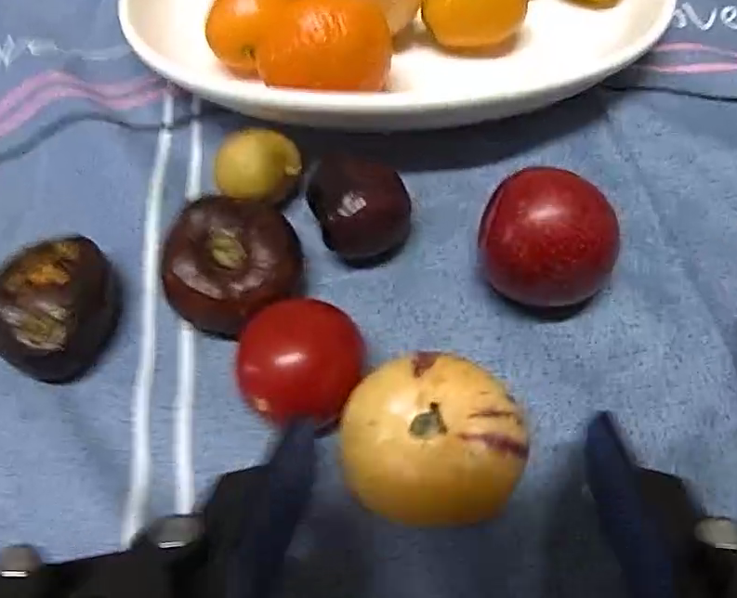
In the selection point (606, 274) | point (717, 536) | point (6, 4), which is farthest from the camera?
point (6, 4)

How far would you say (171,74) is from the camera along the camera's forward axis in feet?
0.579

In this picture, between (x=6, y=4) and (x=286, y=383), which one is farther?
(x=6, y=4)

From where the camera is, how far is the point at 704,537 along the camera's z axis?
6.6 cm

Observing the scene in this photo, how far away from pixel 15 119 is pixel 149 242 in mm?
123

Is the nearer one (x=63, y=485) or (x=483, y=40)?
(x=63, y=485)

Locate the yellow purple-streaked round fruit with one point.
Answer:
(435, 439)

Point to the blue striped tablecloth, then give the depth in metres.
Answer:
[727,205], 0.168 metres

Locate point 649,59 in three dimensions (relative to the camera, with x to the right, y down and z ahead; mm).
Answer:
(121, -106, 214)

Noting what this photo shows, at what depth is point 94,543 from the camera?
0.416 ft

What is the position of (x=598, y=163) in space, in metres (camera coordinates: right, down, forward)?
(0.079, -0.047, 0.183)

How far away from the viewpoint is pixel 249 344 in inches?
5.21

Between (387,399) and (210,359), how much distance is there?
6.3 centimetres

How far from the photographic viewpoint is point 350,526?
12.8 centimetres

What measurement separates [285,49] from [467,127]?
70 millimetres

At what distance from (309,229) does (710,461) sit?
0.445 feet

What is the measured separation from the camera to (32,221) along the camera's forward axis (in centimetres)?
18.9

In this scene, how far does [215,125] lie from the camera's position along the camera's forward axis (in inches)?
8.19

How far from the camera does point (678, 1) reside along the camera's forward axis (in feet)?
0.791
